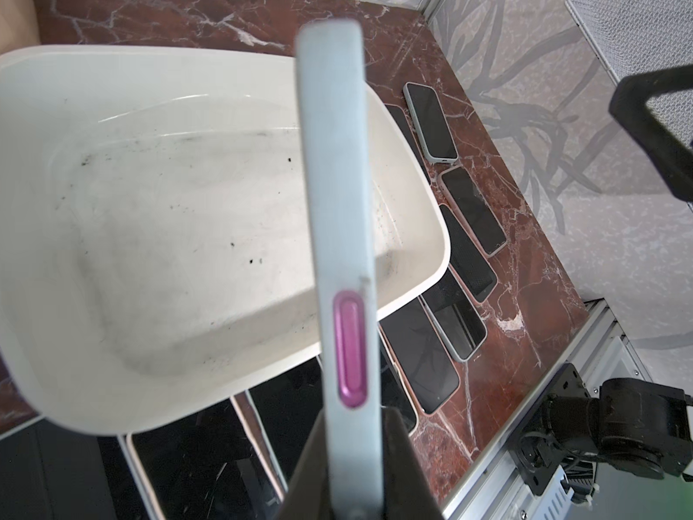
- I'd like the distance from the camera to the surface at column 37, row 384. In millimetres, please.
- The range from the camera to the surface at column 37, row 384 is 163 mm.
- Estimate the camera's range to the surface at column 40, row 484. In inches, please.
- The camera is separated from the surface at column 40, row 484 by 8.1 in.
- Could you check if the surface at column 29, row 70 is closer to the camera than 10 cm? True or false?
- false
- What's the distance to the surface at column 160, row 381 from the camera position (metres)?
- The estimated depth of the surface at column 160, row 381 from the camera is 0.242 m.
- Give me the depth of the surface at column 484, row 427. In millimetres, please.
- Measured from the camera, the surface at column 484, row 427 is 368 mm away.
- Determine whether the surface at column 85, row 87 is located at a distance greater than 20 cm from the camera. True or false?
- true
